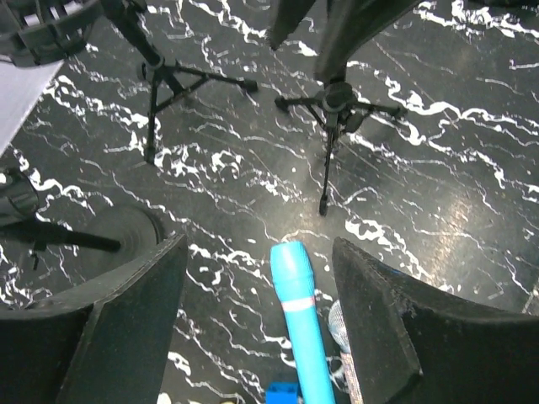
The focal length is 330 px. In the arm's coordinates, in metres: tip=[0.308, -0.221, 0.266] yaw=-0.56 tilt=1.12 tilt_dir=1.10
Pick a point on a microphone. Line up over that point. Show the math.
Microphone: pixel (292, 275)
Going straight down, the gripper lands at: (295, 268)
Gap right in the image ≈ -0.003 m
Gap up in the image ≈ -0.008 m
Image right, in the arm's axes = (cos(yaw), sin(yaw)) = (cos(-0.56), sin(-0.56)) = (0.847, -0.531)
Image up, in the arm's axes = (-sin(yaw), cos(yaw)) = (0.531, 0.847)
Move = gap right × image right + gap up × image up = -0.003 × (0.847, -0.531) + (-0.008) × (0.531, 0.847) = (-0.007, -0.005) m
New position = tip + move = (0.308, -0.221) + (-0.007, -0.005) = (0.301, -0.226) m
Length of the move = √((-0.007)² + (-0.005)²) = 0.009 m
Lined up already (within 0.02 m)? 0.009 < 0.02, so yes
